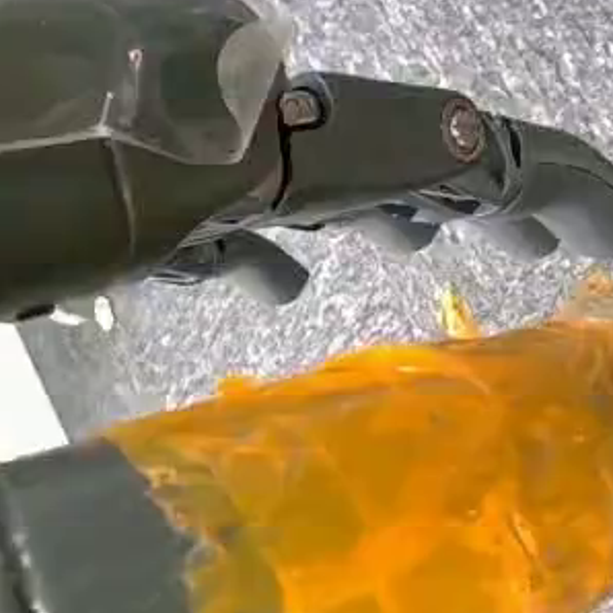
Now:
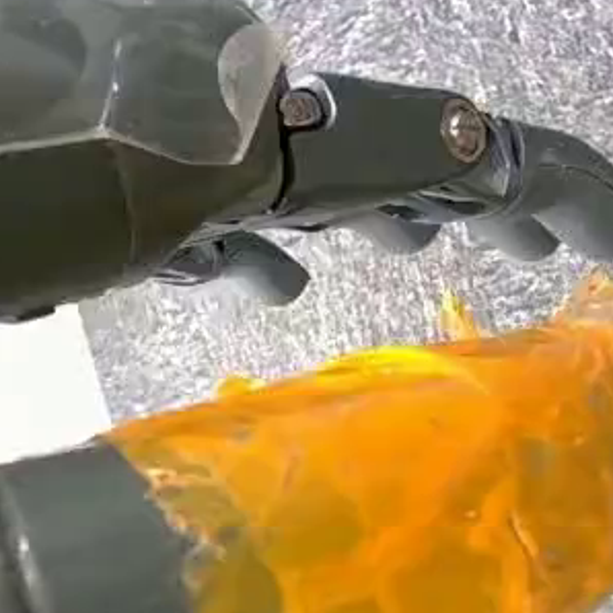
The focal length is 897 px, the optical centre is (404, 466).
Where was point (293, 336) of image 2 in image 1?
hidden
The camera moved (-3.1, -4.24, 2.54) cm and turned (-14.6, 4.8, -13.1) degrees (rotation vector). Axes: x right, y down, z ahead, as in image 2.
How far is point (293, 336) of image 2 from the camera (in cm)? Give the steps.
Match in image 1: hidden, so can't triangulate
Depth ≈ 75.6 cm
